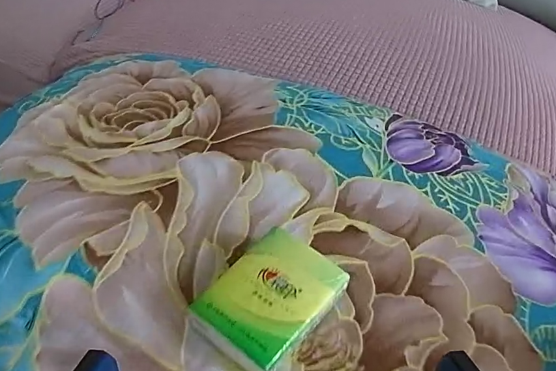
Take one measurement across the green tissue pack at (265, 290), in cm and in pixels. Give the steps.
Physical size ≈ 4.8 cm
Opposite edges: (234, 262), (309, 331)
Size in pixels = √((309 - 234)² + (331 - 262)²) = 102 px
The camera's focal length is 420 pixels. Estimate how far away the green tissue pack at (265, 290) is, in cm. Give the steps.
Distance from the camera = focal length · physical size / size in pixels = 420 · 4.8 / 102 = 19.8 cm
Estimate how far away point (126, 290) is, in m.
0.207
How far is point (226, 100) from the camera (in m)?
0.325
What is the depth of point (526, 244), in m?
0.242
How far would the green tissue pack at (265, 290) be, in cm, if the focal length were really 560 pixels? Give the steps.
Distance from the camera = focal length · physical size / size in pixels = 560 · 4.8 / 102 = 26.4 cm
